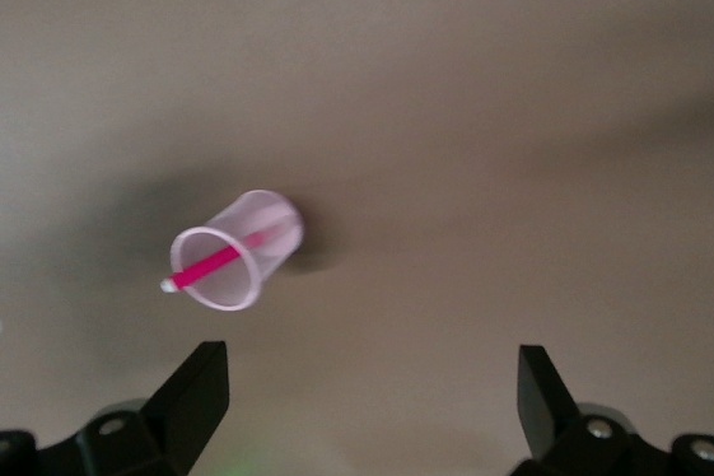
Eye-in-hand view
camera depth of the holder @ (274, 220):
495 millimetres
distance from fingertips to the magenta pen:
358 millimetres
TCP lateral offset to the holder:
Left by 123 millimetres
